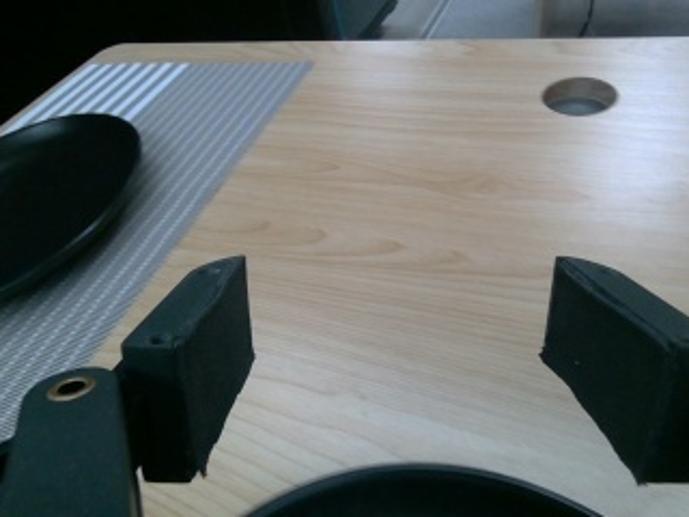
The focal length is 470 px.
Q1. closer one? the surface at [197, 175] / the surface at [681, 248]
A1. the surface at [681, 248]

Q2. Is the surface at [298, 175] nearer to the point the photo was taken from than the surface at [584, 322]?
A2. no

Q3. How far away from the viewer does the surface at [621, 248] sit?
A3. ~236 mm

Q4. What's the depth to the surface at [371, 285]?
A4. ~258 mm

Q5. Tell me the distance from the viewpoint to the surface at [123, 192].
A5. ~326 mm

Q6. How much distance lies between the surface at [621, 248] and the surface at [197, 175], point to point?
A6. ~292 mm

